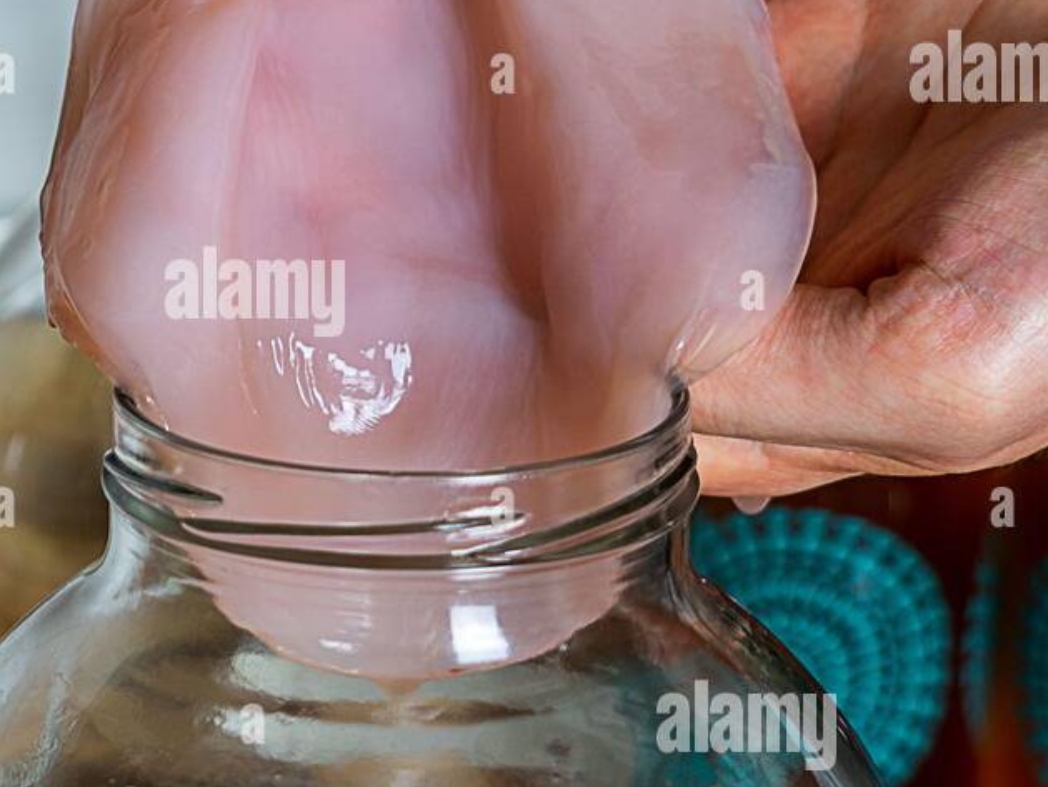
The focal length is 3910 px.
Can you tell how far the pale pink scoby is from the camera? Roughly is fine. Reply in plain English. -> The camera is 60 cm from the pale pink scoby.
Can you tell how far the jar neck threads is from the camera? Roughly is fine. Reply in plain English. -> It's roughly 56 cm from the lens.
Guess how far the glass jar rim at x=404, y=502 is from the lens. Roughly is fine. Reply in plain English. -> The camera is 56 cm from the glass jar rim at x=404, y=502.
